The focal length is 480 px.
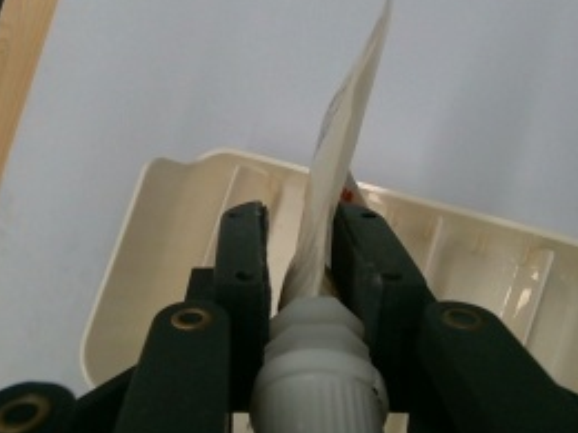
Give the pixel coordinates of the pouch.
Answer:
[350,116]

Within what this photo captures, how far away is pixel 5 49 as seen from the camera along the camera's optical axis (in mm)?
416

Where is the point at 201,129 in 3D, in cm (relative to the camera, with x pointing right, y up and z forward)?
(-6.2, 6.1, 33.5)

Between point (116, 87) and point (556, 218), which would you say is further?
point (116, 87)

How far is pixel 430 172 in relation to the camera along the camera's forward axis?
11.55 inches

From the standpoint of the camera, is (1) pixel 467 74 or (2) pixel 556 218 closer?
(2) pixel 556 218

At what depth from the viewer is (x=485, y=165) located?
0.937 feet

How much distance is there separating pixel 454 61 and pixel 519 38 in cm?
3.6

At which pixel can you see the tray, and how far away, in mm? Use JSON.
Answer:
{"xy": [501, 272], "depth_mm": 273}

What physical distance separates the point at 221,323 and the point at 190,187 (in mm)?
209

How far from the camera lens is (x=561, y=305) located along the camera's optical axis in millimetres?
263

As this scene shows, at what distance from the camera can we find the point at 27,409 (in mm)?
59

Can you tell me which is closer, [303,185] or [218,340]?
[218,340]

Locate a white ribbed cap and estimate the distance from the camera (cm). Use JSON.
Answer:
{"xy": [319, 394], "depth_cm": 7.1}

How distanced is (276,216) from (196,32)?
0.151 m

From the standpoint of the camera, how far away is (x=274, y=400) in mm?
73

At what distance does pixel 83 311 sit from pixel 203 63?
0.201m

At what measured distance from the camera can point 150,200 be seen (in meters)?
0.248

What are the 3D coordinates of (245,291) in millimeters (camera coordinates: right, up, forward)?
(-8, -13, 82)

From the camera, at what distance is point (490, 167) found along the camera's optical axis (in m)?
0.285
